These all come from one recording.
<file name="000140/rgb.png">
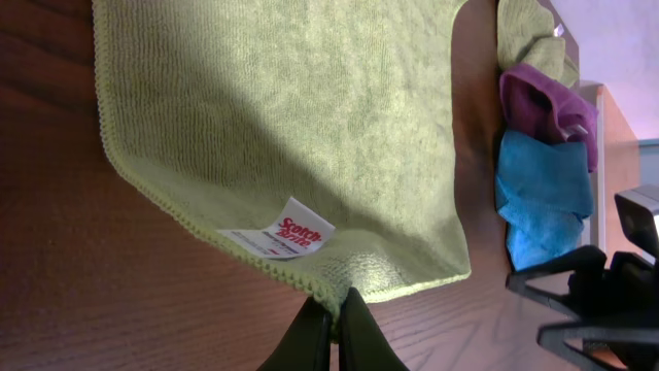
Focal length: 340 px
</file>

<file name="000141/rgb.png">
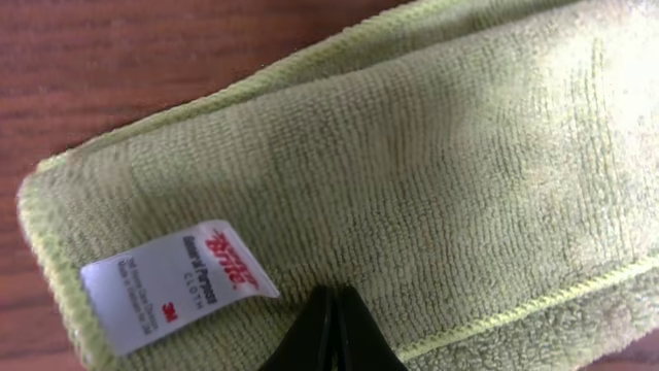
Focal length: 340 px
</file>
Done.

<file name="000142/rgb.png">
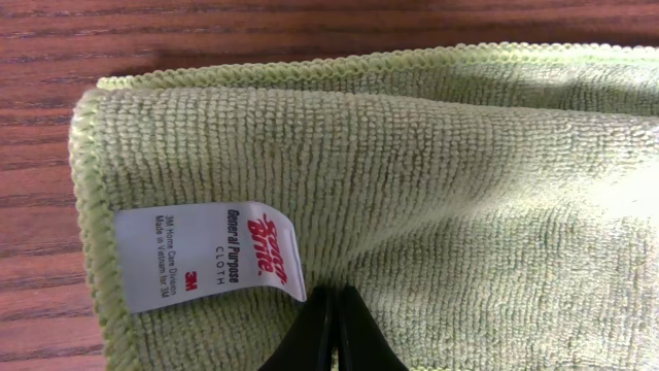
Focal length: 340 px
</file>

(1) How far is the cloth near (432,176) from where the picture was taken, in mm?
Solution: about 83 mm
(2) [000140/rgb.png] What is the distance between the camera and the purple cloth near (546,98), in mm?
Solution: about 407 mm
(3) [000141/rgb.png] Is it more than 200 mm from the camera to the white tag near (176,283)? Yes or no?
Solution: no
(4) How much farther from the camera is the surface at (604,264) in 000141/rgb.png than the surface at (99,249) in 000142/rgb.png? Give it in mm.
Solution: 22 mm
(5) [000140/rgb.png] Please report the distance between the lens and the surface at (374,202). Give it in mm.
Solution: about 251 mm
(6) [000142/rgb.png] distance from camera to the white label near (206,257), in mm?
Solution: about 82 mm
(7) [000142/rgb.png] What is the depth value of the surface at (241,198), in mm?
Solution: about 82 mm
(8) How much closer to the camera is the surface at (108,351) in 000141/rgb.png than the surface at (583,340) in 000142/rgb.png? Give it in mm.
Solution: 20 mm
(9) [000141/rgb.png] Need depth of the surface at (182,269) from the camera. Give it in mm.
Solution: about 85 mm
